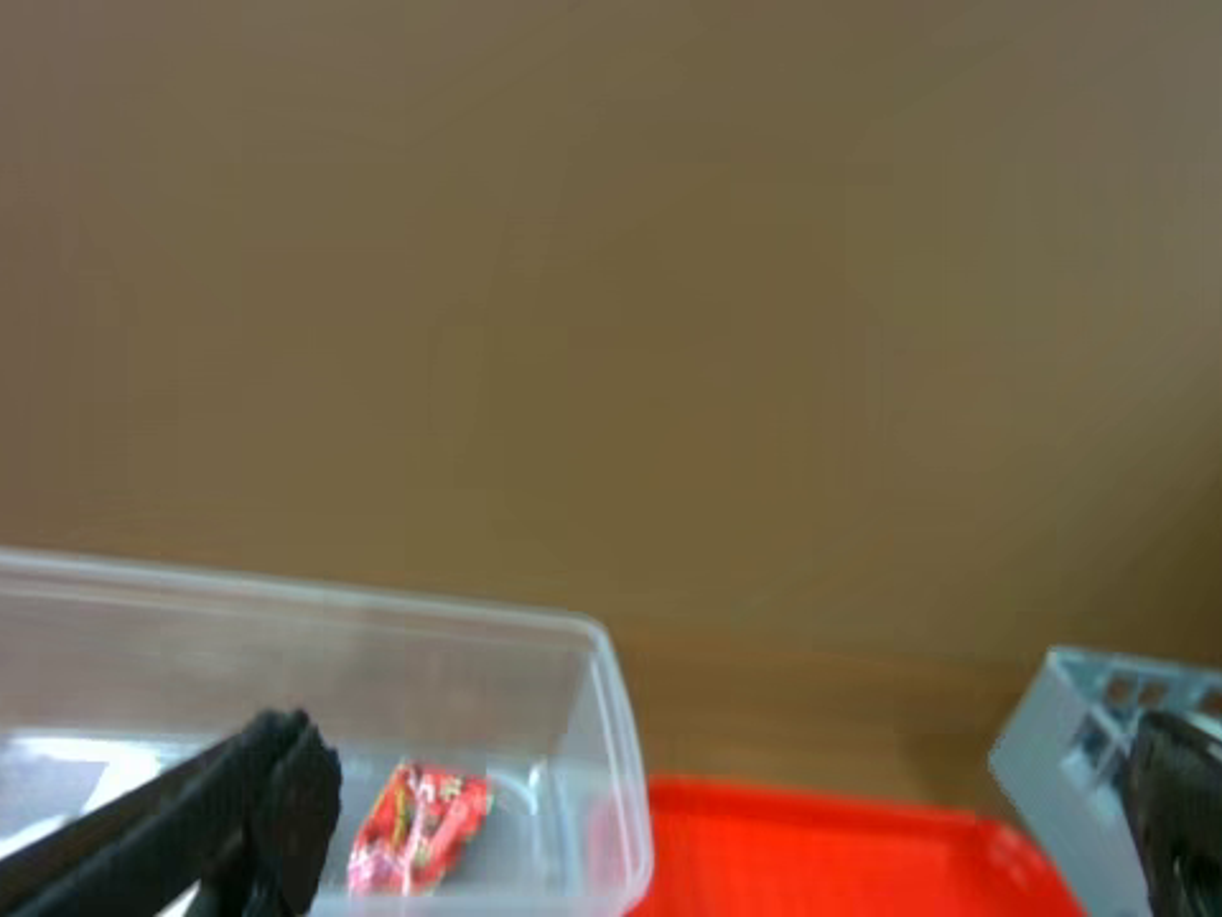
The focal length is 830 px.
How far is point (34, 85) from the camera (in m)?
0.439
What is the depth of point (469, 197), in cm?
51.8
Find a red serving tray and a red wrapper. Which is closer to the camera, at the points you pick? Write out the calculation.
Red serving tray: at (767, 852), depth: about 48.3 cm
Red wrapper: at (434, 803), depth: about 42.8 cm
Comparison: 42.8 < 48.3
Closer to the camera: red wrapper
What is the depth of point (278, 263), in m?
0.505
